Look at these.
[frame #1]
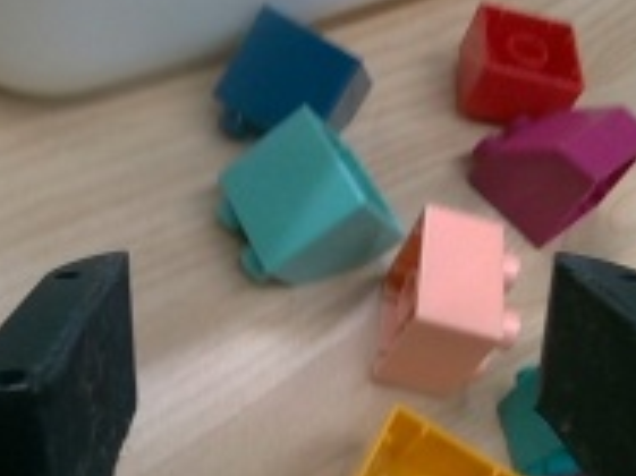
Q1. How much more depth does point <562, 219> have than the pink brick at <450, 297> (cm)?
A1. approximately 4.7 centimeters

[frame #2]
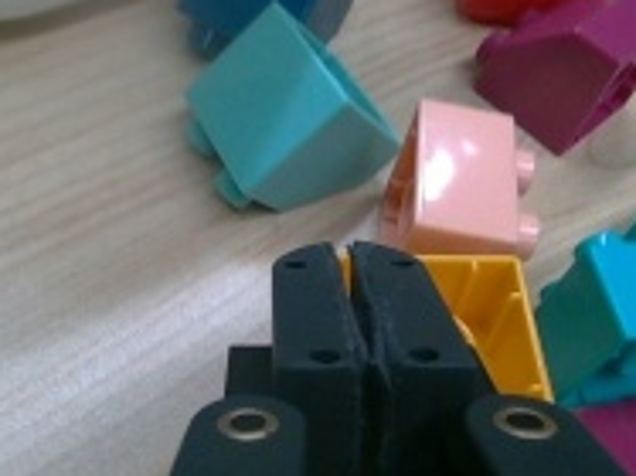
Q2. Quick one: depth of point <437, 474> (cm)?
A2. approximately 7.9 centimeters

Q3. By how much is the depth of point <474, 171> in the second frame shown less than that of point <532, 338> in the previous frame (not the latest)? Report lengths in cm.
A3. 5.8 centimeters

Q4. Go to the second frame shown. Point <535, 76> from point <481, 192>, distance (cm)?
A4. approximately 6.0 centimeters

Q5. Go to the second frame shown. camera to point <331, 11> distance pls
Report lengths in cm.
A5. approximately 18.8 centimeters

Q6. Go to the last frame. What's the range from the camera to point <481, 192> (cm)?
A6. approximately 13.6 centimeters

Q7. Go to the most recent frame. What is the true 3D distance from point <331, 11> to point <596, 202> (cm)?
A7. approximately 8.0 centimeters

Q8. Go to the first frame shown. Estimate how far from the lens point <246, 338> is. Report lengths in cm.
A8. approximately 17.6 centimeters

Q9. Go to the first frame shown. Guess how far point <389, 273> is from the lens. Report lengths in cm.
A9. approximately 18.9 centimeters

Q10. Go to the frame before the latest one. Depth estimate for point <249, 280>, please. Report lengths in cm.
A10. approximately 18.6 centimeters

